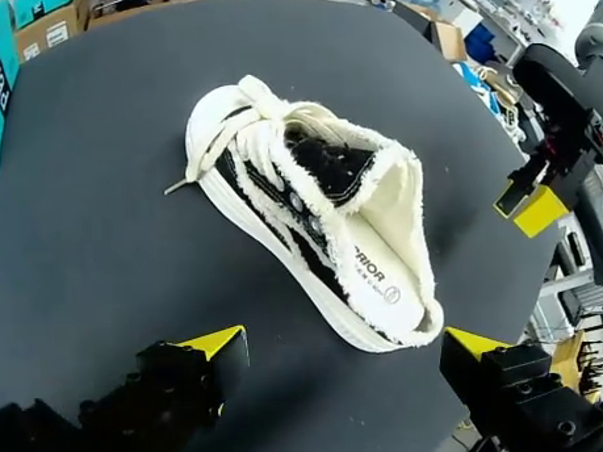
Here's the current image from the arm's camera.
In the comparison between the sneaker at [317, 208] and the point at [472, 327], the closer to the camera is the sneaker at [317, 208].
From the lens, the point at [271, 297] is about 0.202m away.
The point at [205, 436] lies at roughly 0.147m from the camera.
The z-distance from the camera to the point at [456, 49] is 1.057m.
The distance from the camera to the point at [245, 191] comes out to 0.176m.
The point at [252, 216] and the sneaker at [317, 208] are 0.077m apart.
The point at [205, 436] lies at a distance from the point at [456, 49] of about 1.639m.
